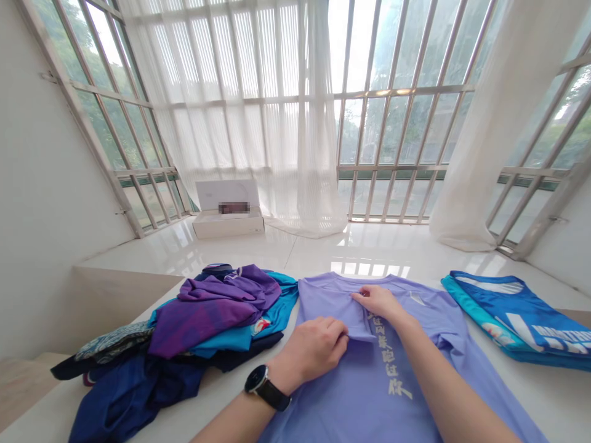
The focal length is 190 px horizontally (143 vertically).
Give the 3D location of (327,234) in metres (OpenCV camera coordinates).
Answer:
(0.178, 0.094, 1.032)

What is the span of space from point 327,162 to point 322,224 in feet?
1.437

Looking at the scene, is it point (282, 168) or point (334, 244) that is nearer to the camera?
point (282, 168)

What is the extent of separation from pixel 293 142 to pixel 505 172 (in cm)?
92.4

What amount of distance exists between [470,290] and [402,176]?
0.801 meters

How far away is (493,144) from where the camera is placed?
74.7cm

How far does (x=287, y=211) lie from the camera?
1.141 metres

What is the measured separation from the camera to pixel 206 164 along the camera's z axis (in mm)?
1144

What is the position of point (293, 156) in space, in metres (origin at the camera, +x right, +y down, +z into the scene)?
(-0.007, -0.440, 0.972)

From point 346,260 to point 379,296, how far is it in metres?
1.007

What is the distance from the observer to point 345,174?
3.451 feet

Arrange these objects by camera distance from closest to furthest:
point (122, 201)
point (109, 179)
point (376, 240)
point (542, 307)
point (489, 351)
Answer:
point (489, 351) < point (542, 307) < point (109, 179) < point (122, 201) < point (376, 240)

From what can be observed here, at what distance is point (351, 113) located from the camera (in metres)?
0.896

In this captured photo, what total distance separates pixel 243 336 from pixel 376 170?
1067mm

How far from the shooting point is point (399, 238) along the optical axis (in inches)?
47.35

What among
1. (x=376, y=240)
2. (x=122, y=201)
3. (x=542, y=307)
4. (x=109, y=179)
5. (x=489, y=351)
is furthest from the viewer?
(x=376, y=240)

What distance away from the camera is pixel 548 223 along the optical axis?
655 millimetres

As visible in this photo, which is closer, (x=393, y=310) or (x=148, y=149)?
(x=393, y=310)

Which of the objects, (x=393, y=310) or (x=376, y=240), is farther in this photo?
(x=376, y=240)

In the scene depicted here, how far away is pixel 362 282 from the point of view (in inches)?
20.98

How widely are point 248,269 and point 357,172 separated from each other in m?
0.871

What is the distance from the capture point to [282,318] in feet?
1.352

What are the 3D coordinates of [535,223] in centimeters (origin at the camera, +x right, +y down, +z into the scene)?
(90.3, 0.8, 69.9)
